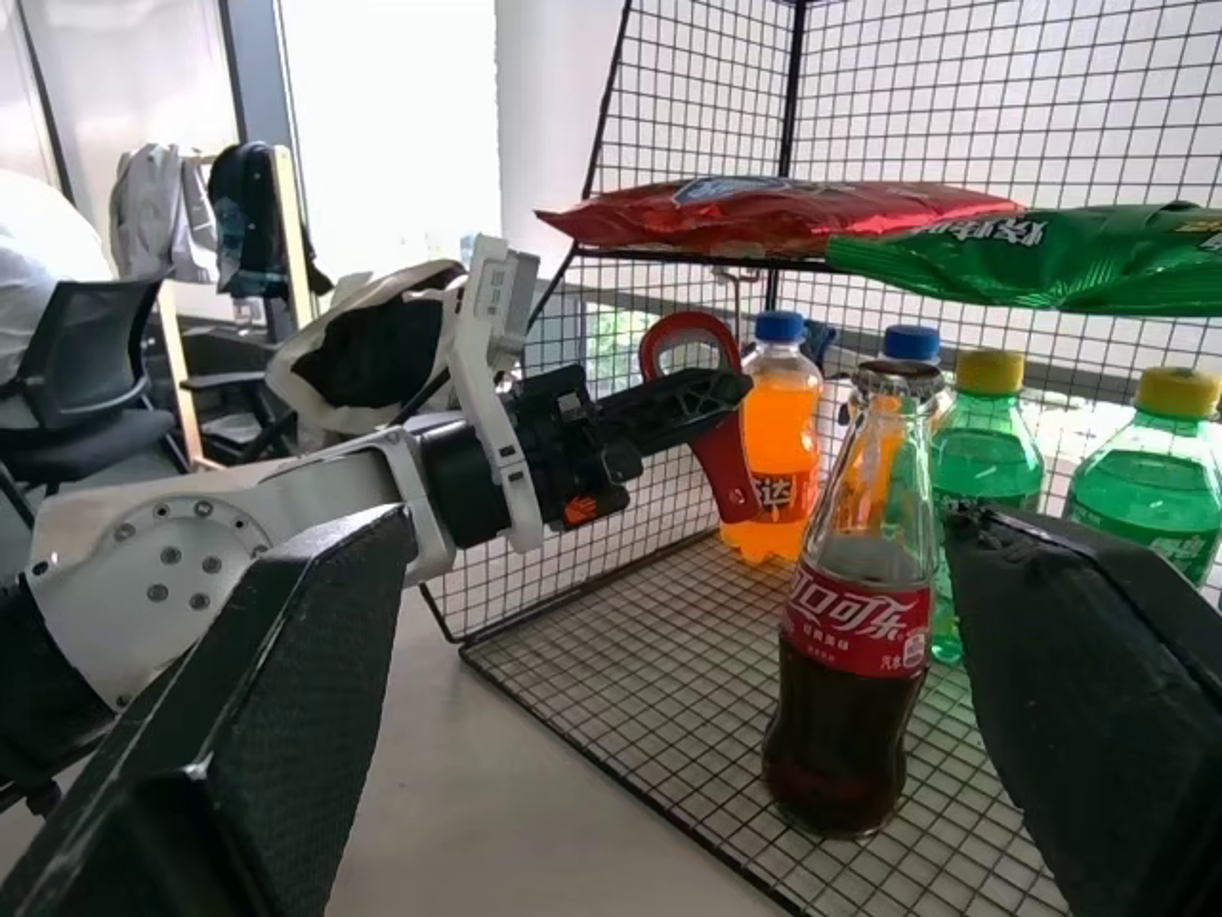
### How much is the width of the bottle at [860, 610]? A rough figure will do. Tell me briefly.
About 47 mm across.

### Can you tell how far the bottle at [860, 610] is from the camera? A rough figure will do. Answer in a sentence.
Its depth is about 253 mm.

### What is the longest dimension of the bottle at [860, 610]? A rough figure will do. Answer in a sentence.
It measures roughly 176 mm.

